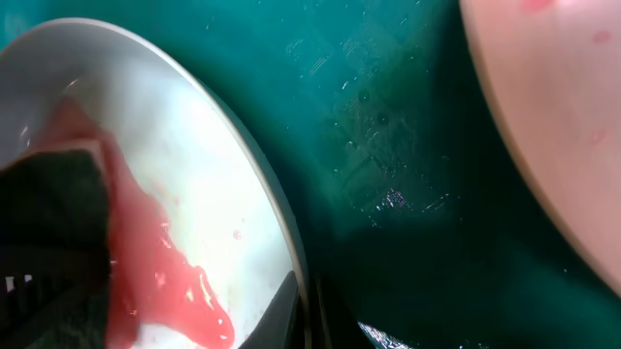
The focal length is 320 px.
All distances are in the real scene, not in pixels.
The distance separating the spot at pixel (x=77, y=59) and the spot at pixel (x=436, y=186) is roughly 0.137 metres.
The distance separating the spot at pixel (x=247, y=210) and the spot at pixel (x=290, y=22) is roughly 0.059 metres.
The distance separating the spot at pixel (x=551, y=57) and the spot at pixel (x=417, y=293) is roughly 0.065 metres.
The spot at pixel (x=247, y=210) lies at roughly 0.100 metres from the camera.
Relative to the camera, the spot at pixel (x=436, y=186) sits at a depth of 0.082 metres.
